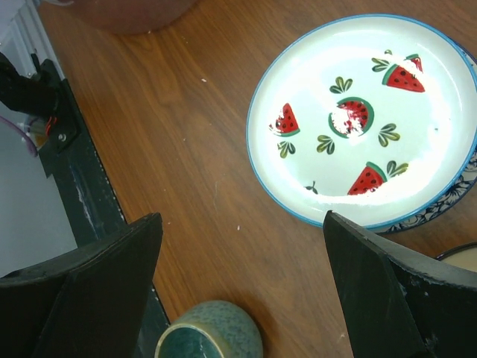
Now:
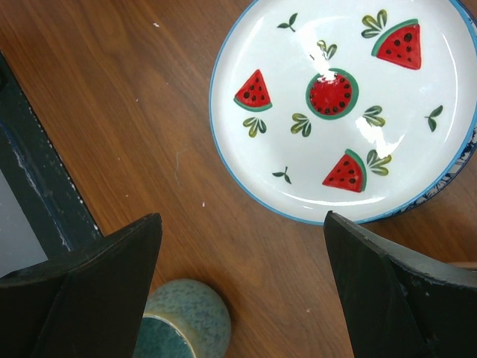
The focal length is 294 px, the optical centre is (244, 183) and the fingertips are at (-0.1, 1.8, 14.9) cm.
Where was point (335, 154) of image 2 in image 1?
[357, 166]
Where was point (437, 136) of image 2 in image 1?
[448, 144]
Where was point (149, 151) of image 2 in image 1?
[191, 182]
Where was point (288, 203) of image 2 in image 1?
[316, 212]
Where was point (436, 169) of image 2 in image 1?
[450, 172]
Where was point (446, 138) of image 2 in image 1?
[456, 145]
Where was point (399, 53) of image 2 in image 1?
[405, 80]
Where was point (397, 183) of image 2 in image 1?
[417, 187]
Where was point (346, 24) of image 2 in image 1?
[358, 63]
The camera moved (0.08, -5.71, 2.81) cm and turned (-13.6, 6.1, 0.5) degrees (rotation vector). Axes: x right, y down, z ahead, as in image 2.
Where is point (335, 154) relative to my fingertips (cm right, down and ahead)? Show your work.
Match in image 1: (357, 166)
Lens distortion: small
Corrected for the turn = (357, 166) rotated by (13.6, -6.1, -0.5) degrees = (326, 95)
Shift in y = 95 - 154 = -59 px
Pixels from centre = 95 - 183 = -88 px
Depth = (focal length * move down - pixels from centre * move ahead) / shift = (294 * (-5.71) - (-88) * 2.81) / (-59) = (-1678.74 - (-247.28)) / (-59) = -1431.46 / (-59) = 24.3 cm
Right of the camera = (x - centre x) * depth / focal length = (335 - 244) * 24.3 / 294 = 7.5 cm
Down from the camera = (y - centre y) * depth / focal length = (154 - 183) * 24.3 / 294 = -2.4 cm
Offset = (right, down, depth) - fingertips = (7.5, -2.4, 24.3) - (-0.1, 1.8, 14.9) = (7.6, -4.2, 9.4) cm
Is that point where the fingertips would close? no
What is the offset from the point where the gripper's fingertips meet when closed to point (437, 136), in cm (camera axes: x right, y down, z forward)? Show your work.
Match in image 1: (448, 144)
Lens distortion: small
Corrected for the turn = (448, 144) rotated by (13.6, -6.1, -0.5) degrees = (414, 73)
Shift in y = 73 - 136 = -63 px
Pixels from centre = 73 - 183 = -110 px
Depth = (focal length * move down - pixels from centre * move ahead) / shift = (294 * (-5.71) - (-110) * 2.81) / (-63) = (-1678.74 - (-309.1)) / (-63) = -1369.64 / (-63) = 21.7 cm
Right of the camera ~ 14.4 cm
Down from the camera ~ -3.5 cm
Offset = (right, down, depth) - fingertips = (14.4, -3.5, 21.7) - (-0.1, 1.8, 14.9) = (14.5, -5.3, 6.8) cm
Is that point where the fingertips would close? no
